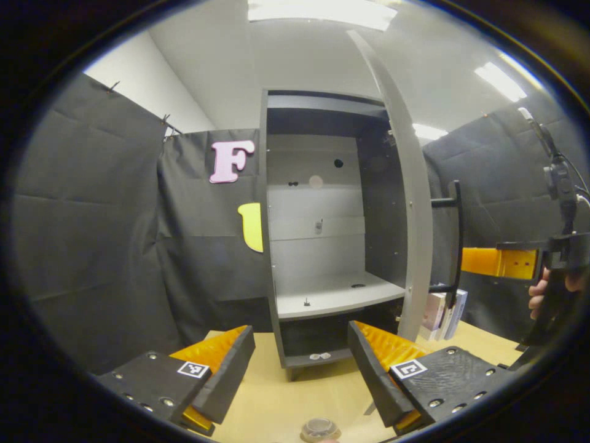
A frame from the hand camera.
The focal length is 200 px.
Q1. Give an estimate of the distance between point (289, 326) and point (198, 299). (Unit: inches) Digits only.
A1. 23.1

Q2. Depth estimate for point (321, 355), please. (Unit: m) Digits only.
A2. 0.436

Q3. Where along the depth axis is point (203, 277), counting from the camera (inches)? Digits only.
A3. 36.8

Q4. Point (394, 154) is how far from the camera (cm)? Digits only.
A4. 45.6

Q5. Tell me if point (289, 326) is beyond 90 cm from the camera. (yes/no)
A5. no

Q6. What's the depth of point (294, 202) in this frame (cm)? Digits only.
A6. 67.2

